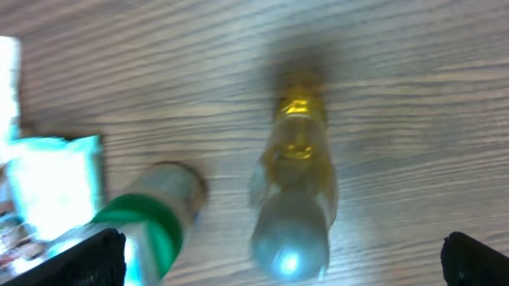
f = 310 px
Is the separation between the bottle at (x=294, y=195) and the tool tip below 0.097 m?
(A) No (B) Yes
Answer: (B) Yes
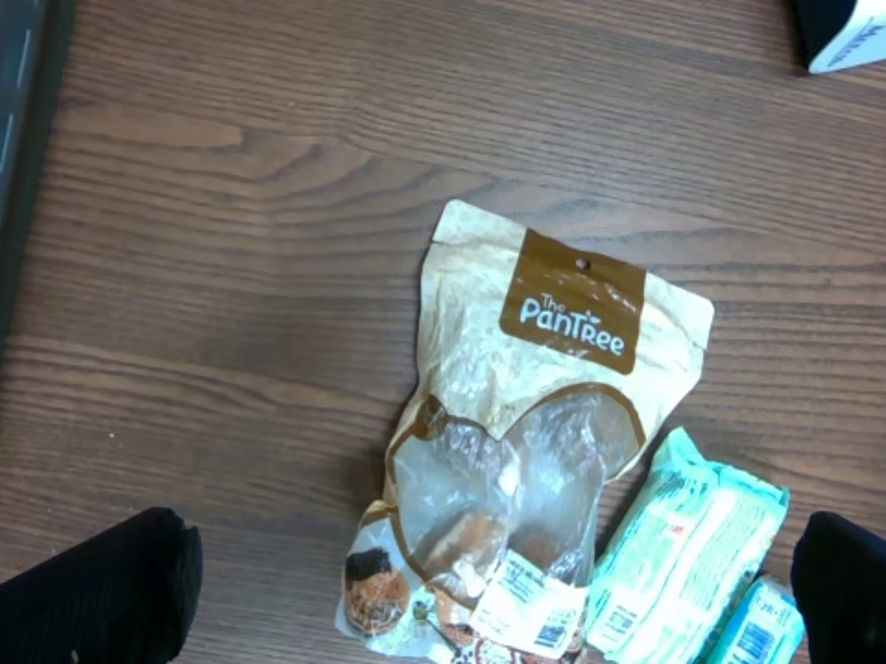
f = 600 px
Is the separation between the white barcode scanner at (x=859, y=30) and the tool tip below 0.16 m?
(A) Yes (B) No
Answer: (B) No
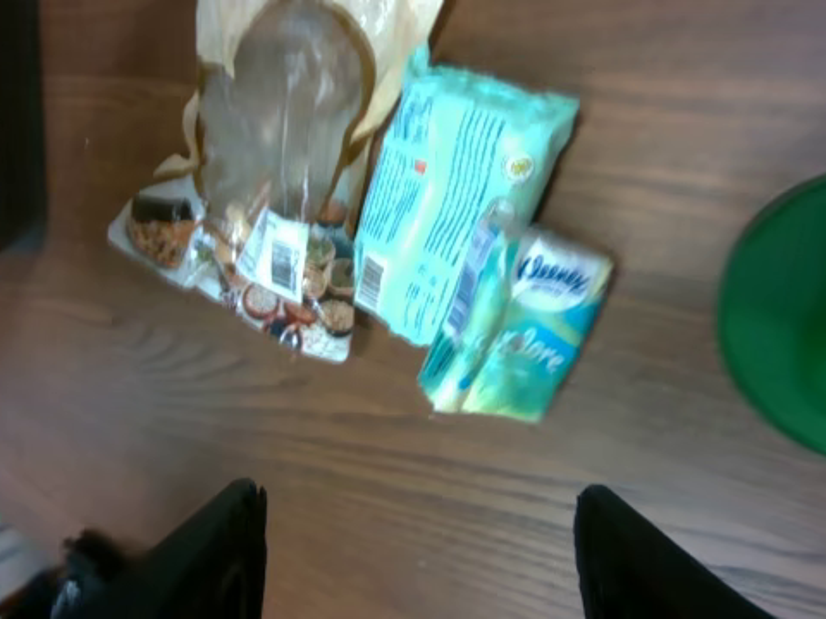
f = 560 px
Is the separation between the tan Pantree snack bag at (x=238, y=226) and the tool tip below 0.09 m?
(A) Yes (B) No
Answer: (B) No
